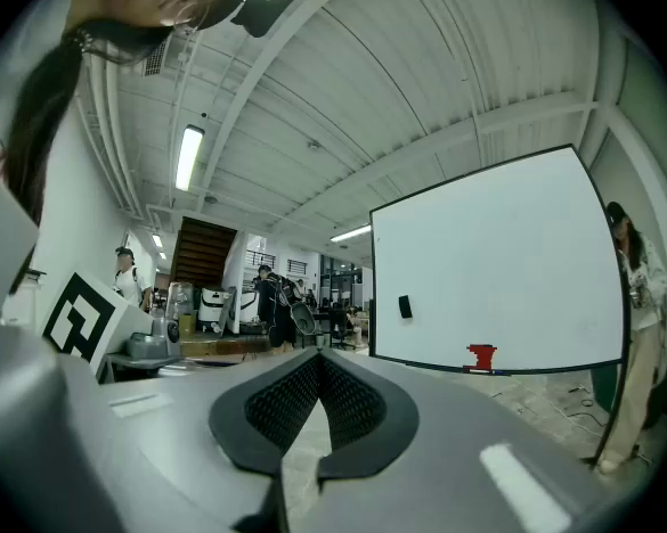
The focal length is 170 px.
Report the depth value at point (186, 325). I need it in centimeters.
About 231 centimeters from the camera.
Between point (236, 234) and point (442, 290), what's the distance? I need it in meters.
It comes to 4.10 meters.
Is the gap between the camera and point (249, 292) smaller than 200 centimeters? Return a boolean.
False
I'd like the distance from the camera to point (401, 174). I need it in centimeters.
That's 208 centimeters.
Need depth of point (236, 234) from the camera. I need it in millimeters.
Looks like 3625 millimeters.
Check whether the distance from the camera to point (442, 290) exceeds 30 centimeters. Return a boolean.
True
